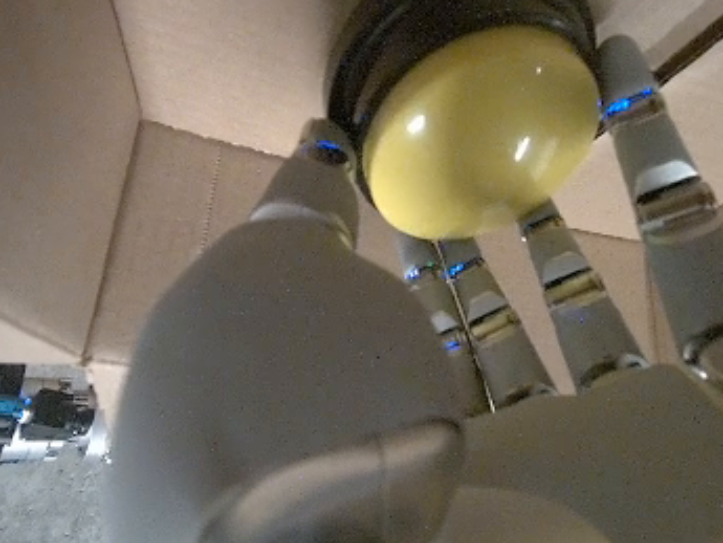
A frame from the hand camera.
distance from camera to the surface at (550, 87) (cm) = 11
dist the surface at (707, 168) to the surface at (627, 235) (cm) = 6
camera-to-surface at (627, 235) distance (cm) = 25
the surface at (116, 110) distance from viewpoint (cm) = 17
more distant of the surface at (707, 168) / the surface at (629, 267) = surface at (629, 267)
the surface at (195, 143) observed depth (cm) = 21
